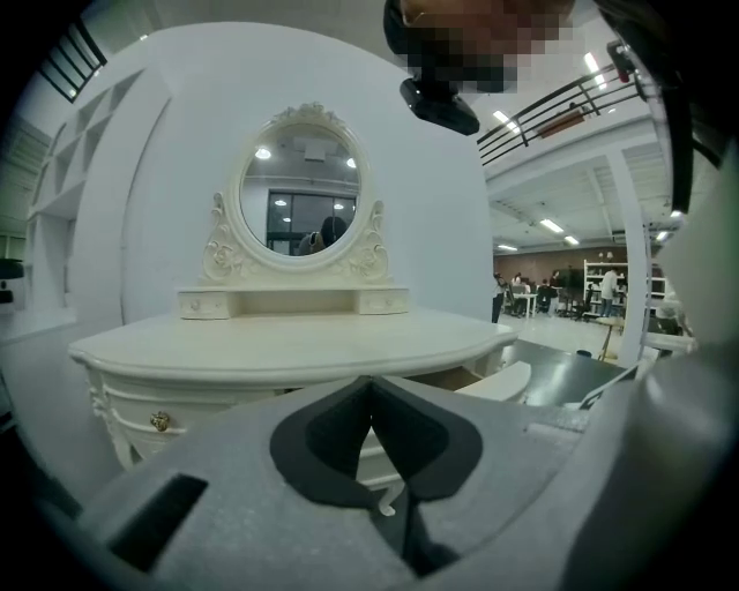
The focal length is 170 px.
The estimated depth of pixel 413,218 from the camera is 28 inches.
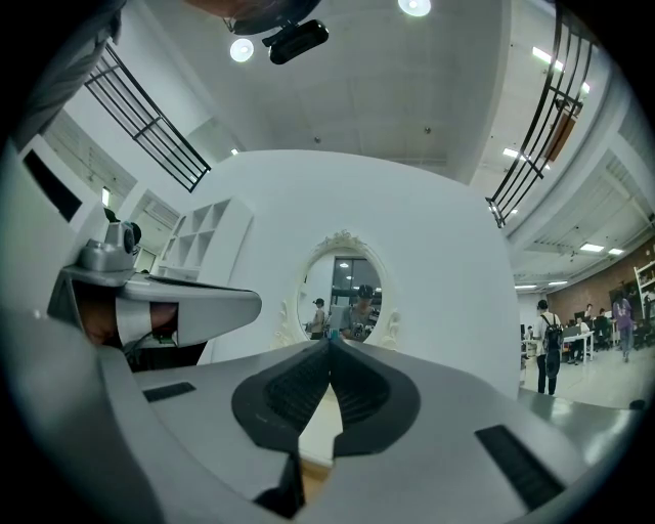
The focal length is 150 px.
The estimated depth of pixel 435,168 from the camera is 154 inches.
